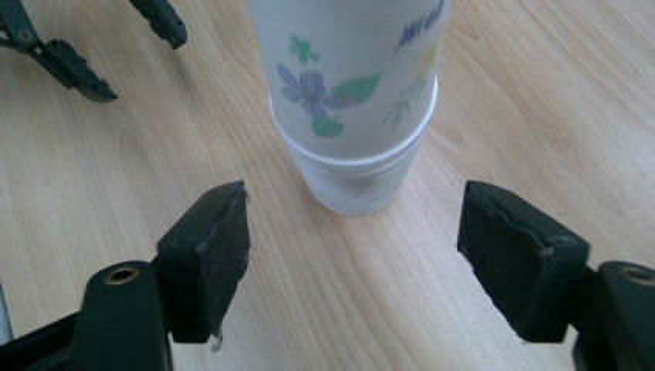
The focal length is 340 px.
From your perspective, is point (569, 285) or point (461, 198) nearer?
point (569, 285)

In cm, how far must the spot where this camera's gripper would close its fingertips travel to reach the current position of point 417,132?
5.1

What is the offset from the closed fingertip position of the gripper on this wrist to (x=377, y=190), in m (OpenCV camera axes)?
(0.019, -0.003, 0.073)

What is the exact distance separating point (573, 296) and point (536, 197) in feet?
0.622

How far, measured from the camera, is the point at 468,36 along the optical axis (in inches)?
10.52

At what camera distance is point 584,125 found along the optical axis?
9.42 inches

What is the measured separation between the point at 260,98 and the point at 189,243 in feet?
0.719

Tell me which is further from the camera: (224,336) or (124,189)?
(124,189)

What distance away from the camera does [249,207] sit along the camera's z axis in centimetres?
24.7

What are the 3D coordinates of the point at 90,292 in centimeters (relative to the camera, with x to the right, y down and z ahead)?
(-4.4, 2.0, 6.2)

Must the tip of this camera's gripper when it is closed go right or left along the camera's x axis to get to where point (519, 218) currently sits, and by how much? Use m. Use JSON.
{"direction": "right", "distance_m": 0.034}

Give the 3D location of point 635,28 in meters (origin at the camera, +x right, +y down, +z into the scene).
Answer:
(0.236, -0.119, 0.255)

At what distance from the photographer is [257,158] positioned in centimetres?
25.7

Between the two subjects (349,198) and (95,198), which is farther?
(95,198)

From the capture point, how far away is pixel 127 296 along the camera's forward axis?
0.061 meters

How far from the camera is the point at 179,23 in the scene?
0.743 ft

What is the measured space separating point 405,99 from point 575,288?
0.073 metres

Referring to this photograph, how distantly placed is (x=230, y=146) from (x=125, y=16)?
17.2 centimetres

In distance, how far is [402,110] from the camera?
120mm

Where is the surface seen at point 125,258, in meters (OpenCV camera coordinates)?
(-0.148, 0.054, 0.246)

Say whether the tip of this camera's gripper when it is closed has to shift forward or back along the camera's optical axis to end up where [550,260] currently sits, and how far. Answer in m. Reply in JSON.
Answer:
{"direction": "back", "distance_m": 0.047}

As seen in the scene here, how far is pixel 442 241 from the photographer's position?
0.748ft

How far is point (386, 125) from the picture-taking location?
123mm

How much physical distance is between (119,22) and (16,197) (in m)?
0.173

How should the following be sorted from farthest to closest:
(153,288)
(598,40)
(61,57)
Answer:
1. (598,40)
2. (61,57)
3. (153,288)

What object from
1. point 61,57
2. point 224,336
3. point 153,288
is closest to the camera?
point 153,288

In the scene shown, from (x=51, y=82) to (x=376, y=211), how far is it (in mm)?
303
